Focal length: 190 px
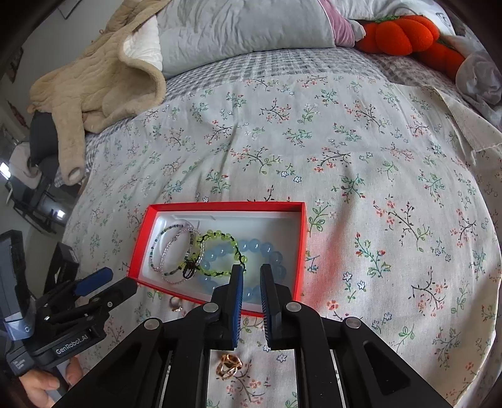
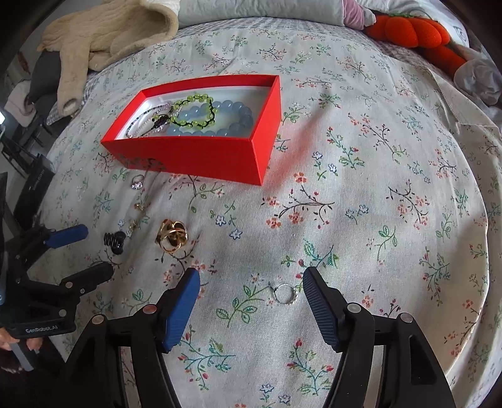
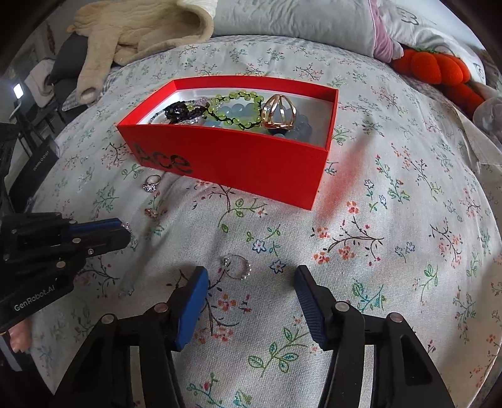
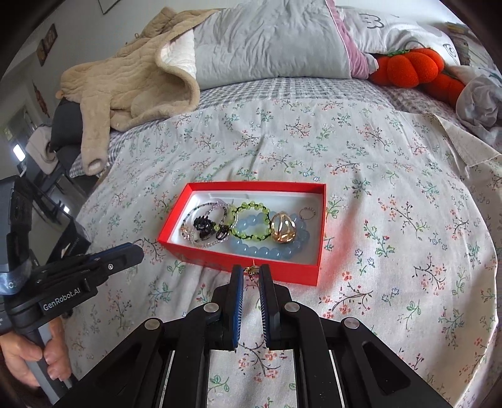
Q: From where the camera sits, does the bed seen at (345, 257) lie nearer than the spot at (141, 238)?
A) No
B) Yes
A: B
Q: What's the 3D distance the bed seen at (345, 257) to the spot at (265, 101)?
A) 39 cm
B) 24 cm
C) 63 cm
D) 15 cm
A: A
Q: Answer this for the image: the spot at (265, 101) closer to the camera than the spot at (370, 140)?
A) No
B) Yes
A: A
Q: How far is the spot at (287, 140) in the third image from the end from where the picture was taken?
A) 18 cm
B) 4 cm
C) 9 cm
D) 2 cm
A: A
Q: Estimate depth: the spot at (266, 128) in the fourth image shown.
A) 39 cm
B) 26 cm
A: A
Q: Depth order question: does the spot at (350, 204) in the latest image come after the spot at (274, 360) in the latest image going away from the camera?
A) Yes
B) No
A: A
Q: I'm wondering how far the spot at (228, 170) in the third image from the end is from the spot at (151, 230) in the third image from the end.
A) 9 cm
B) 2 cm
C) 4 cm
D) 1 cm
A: A
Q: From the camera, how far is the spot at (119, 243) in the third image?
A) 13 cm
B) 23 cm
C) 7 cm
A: A
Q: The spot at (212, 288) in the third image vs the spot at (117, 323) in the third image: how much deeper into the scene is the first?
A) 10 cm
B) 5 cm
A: B
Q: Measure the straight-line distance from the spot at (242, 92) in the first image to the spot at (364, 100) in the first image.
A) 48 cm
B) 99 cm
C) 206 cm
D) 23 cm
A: D
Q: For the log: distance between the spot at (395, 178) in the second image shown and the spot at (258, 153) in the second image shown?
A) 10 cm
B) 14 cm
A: B
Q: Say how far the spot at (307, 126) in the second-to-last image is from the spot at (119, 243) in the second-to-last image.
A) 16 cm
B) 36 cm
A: A
